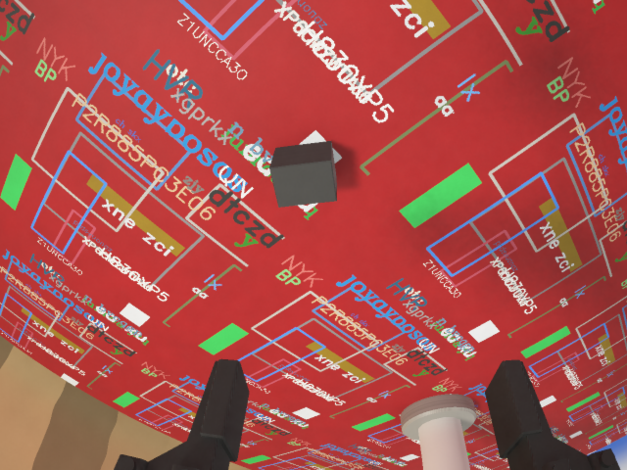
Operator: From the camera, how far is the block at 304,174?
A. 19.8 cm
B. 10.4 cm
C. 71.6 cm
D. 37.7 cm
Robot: A
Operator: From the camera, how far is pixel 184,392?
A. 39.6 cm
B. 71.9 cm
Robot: A
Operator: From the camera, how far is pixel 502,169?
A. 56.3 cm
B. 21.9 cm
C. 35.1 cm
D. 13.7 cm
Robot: B
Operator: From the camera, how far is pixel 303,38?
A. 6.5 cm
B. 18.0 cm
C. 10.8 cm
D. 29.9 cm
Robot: B
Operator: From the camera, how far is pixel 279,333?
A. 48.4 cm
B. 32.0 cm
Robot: B
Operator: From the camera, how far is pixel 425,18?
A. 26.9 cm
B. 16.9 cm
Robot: B
